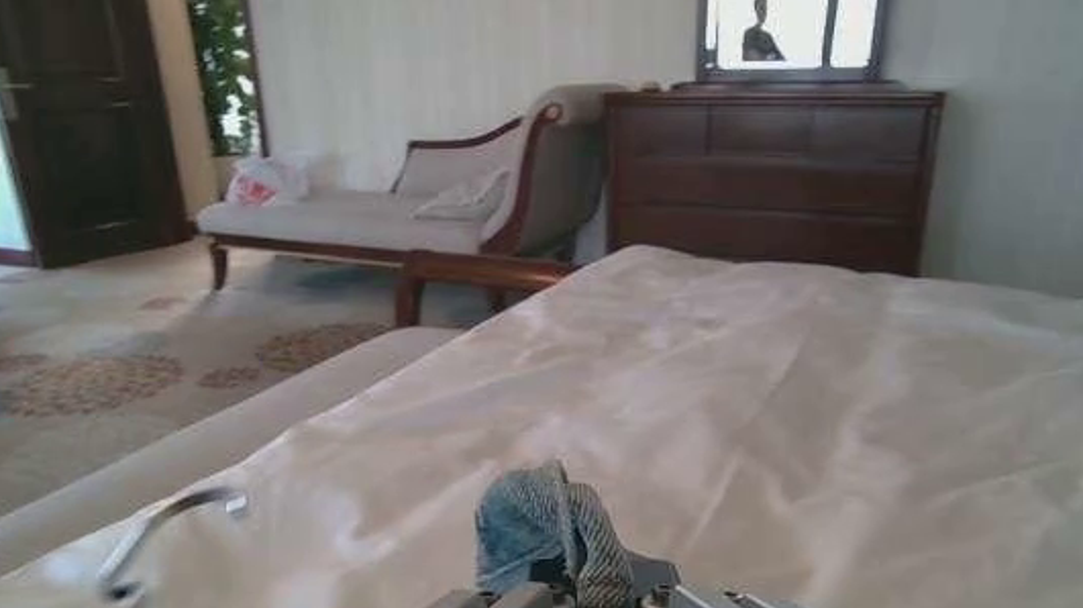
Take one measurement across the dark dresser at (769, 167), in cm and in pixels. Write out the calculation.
Real size ≈ 113.3 cm
Opposite edges: (610, 153), (931, 182)
Size in the image = sqrt((931 - 610)^2 + (182 - 153)^2) = 322 px
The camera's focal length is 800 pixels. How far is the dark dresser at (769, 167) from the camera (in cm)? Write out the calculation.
Distance from the camera = focal length * real size / size in the image = 800 * 113.3 / 322 = 281.5 cm
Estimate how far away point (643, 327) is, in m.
1.154
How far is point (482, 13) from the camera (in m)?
3.548
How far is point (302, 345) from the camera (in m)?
3.035
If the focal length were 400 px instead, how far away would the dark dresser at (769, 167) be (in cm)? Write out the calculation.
Distance from the camera = focal length * real size / size in the image = 400 * 113.3 / 322 = 140.7 cm
